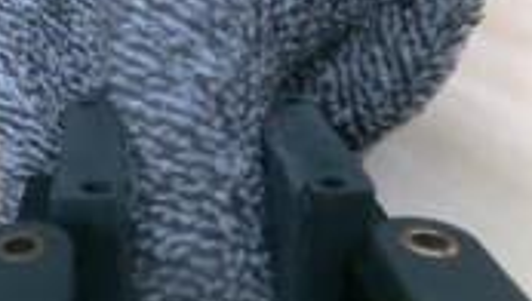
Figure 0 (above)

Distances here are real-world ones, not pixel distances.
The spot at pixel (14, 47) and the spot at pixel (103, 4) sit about 17 mm from each other.
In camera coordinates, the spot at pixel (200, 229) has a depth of 72 mm.
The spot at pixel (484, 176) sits 168 mm from the camera.
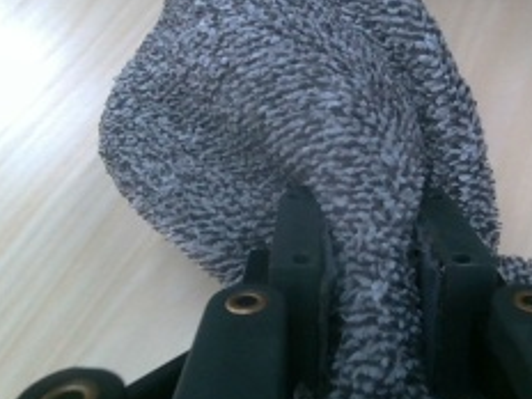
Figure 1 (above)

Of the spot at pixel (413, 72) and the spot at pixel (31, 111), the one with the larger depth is the spot at pixel (31, 111).
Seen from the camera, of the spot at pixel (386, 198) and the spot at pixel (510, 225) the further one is the spot at pixel (510, 225).
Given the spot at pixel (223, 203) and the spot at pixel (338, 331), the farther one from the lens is the spot at pixel (223, 203).
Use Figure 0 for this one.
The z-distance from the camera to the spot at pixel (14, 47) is 91 mm.
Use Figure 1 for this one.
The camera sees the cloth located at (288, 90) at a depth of 92 mm.
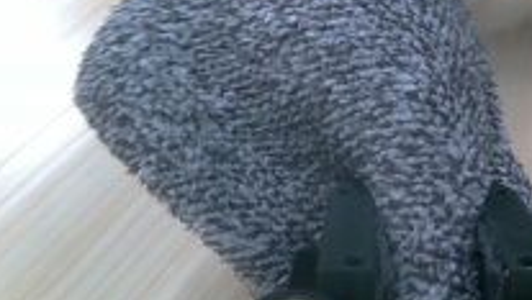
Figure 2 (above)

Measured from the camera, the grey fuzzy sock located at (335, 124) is 88 mm away.
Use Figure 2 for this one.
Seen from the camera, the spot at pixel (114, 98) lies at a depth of 106 mm.
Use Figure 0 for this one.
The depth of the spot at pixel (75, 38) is 89 mm.
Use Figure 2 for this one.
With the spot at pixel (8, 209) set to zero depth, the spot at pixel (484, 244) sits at -145 mm.
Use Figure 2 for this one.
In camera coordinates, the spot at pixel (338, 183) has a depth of 90 mm.
